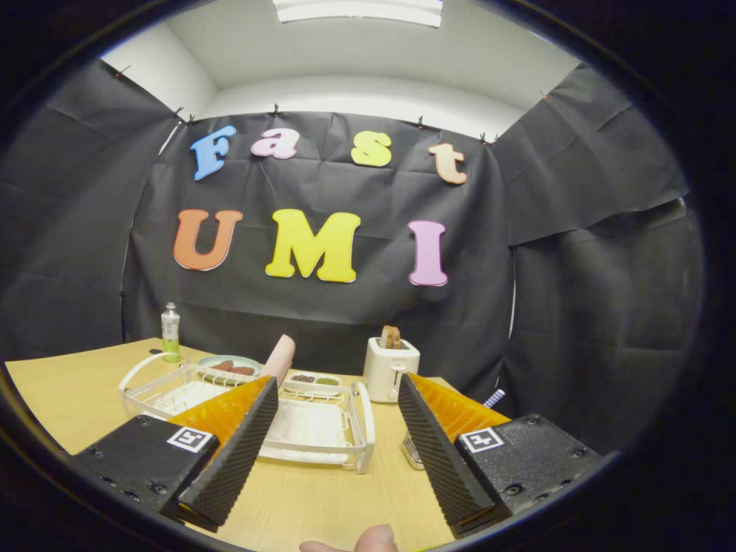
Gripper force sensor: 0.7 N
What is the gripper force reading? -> 0.7 N
What's the range from the camera to the spot at pixel (498, 280)? Tell me briefly. -> Estimated at 94.7 cm.
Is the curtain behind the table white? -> No, the curtain is black.
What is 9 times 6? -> 9 times 6 is 54.
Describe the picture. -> A two-jawed gripper is held over a light wooden table with a white rack, a toaster with bread in it and a bottle, in front of a black curtain with colorful letters spelling "Fast UMI".
which one is more distant the white dish rack located at (320, 429) or the toaster located at (390, 368)
Tell me briefly. -> It's the toaster.
